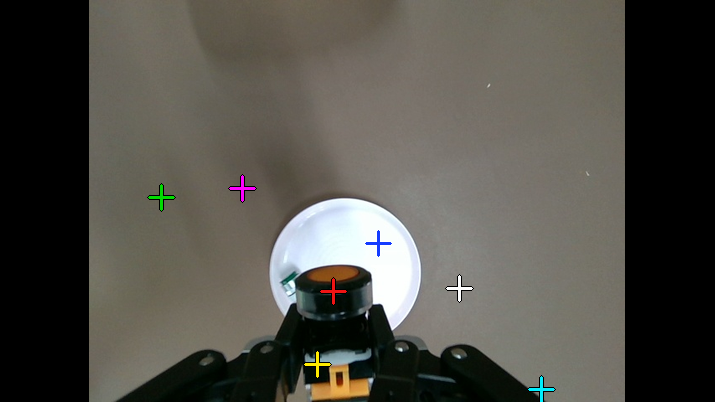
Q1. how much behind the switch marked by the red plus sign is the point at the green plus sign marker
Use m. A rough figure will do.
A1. 0.27

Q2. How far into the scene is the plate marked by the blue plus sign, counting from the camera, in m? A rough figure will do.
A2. 0.41

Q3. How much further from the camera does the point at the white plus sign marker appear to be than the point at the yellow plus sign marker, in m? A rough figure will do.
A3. 0.28

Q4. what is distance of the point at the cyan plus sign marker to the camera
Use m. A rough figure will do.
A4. 0.42

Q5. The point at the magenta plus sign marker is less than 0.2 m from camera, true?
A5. no

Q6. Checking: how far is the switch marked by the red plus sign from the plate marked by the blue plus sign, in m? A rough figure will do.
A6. 0.28

